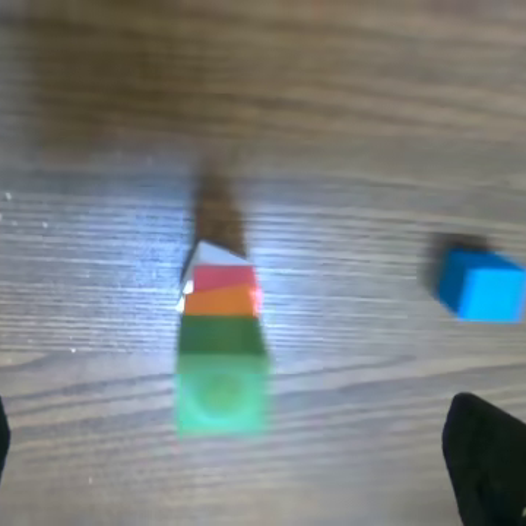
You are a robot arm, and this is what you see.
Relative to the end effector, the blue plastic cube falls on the right.
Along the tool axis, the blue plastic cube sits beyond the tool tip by 11.1 cm.
